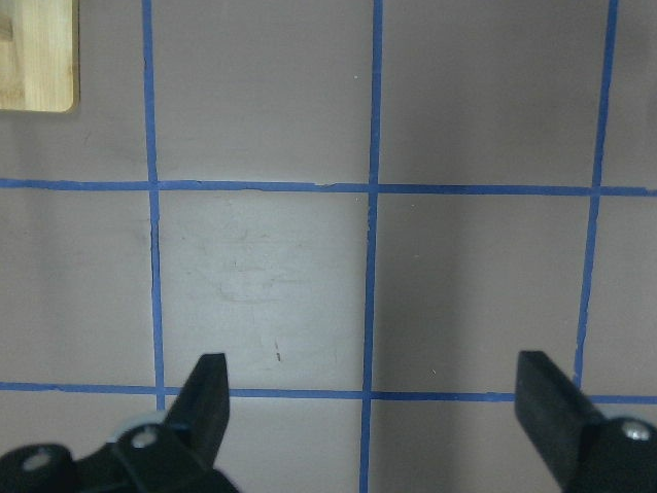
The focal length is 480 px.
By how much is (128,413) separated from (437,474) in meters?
0.355

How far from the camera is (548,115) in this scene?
1.637ft

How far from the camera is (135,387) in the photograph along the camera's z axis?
0.533m

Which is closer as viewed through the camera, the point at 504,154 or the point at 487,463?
the point at 504,154

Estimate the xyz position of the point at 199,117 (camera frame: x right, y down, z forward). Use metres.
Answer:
(-0.136, -0.136, 0.502)

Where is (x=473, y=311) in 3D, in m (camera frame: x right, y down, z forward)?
(0.158, 0.071, 0.520)

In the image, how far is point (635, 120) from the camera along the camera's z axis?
1.653 feet

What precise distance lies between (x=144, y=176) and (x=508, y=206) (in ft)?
1.280

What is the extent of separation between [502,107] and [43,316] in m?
0.545

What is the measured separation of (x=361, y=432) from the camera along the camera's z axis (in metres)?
0.535

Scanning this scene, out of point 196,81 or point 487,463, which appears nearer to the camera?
point 196,81

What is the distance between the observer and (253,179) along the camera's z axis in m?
0.509

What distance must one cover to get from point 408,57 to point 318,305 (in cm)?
27.9

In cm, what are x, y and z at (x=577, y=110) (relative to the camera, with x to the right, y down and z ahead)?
(26.3, -14.4, 50.0)

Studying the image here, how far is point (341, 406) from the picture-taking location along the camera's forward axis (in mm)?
532

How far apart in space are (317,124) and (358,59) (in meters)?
0.079

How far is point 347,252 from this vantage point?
516 mm

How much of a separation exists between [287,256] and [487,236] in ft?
0.712

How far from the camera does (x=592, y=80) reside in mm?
497

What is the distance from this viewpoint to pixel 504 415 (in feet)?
1.743
